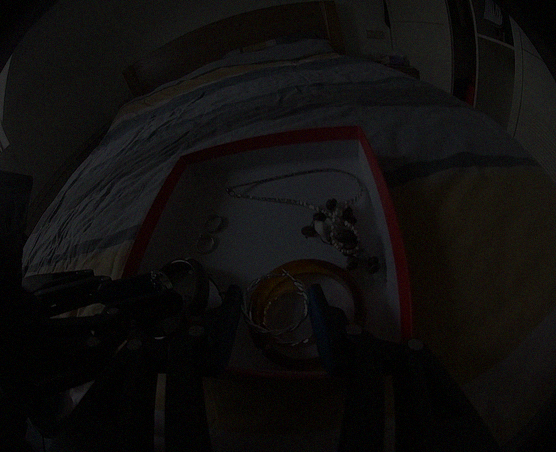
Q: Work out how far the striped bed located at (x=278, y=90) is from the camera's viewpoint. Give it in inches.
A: 18.7
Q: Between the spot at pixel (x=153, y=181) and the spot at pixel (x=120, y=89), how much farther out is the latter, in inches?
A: 37.8
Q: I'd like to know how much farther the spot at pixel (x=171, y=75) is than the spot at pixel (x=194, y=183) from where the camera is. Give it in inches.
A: 40.1
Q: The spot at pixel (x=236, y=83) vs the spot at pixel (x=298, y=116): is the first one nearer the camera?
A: No.
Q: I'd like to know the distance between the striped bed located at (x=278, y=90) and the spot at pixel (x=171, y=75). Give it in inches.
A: 59.6
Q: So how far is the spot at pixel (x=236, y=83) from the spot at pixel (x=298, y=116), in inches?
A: 25.7
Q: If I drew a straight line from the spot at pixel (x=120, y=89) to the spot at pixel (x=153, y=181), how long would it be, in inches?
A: 81.1
